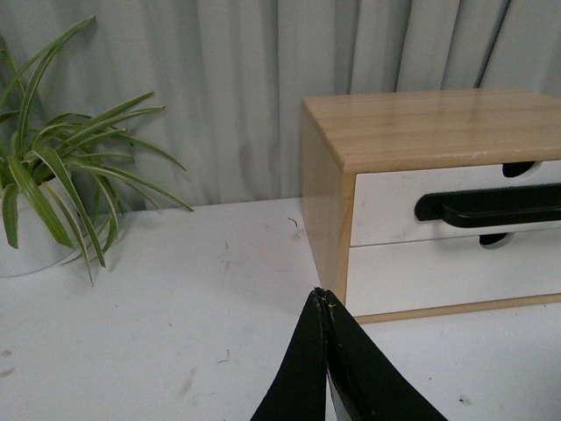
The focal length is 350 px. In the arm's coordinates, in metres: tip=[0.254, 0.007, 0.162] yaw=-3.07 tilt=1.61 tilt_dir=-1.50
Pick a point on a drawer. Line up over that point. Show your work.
Drawer: pixel (387, 196)
Spot straight below the gripper: below the picture
Error right in the picture ≈ 0.091 m
Error up in the picture ≈ 0.211 m
Picture right, in the arm's axes = (cos(yaw), sin(yaw)) = (cos(-3.07), sin(-3.07)) = (-0.997, -0.072)
Picture up, in the arm's axes = (-sin(yaw), cos(yaw)) = (0.072, -0.997)
Move = error right × picture right + error up × picture up = 0.091 × (-0.997, -0.072) + 0.211 × (0.072, -0.997) = (-0.076, -0.217) m
Target = tip + move = (0.254, 0.007) + (-0.076, -0.217) = (0.178, -0.210) m
Length of the move = √((-0.076)² + (-0.217)²) = 0.230 m
Lined up already (within 0.02 m)? 0.230 ≥ 0.02, so no
